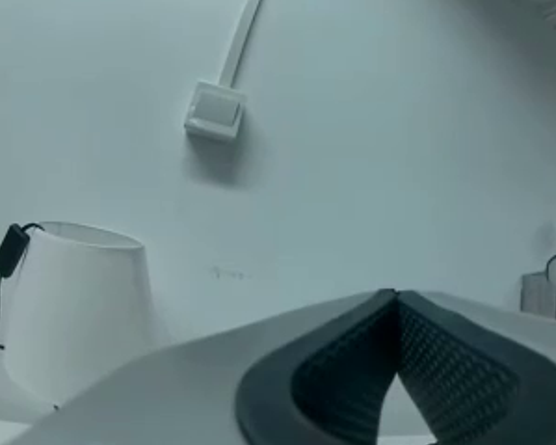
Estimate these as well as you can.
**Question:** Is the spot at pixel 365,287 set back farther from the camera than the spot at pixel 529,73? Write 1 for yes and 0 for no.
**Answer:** 0

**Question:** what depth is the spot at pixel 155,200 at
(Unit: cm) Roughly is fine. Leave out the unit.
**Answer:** 51

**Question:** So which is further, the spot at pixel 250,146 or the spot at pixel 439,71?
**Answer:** spot at pixel 439,71

